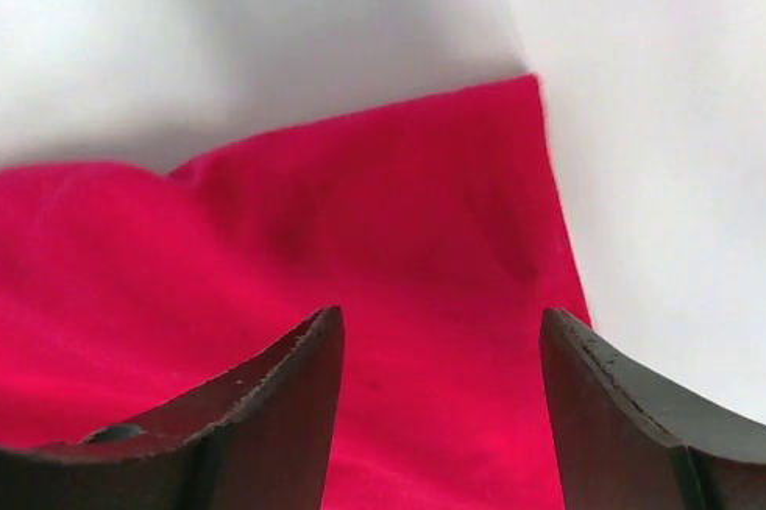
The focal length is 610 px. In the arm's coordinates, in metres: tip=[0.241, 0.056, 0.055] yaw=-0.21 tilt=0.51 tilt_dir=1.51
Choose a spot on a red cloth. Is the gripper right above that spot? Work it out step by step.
Red cloth: at (106, 286)
Where the gripper would land: (450, 272)
Offset right in the picture: about -0.101 m
Offset up in the picture: about -0.004 m
Picture right, in the arm's axes = (cos(yaw), sin(yaw)) = (cos(-0.21), sin(-0.21)) = (0.978, -0.208)
Picture up, in the arm's axes = (-sin(yaw), cos(yaw)) = (0.208, 0.978)
Move = offset right * picture right + offset up * picture up = -0.101 * (0.978, -0.208) + (-0.004) * (0.208, 0.978) = (-0.100, 0.017) m
New position = tip + move = (0.241, 0.056) + (-0.100, 0.017) = (0.141, 0.073) m
Distance to move = sqrt((-0.100)^2 + 0.017^2) = 0.101 m
Lined up (within 0.02 m)? 0.101 >= 0.02, so no
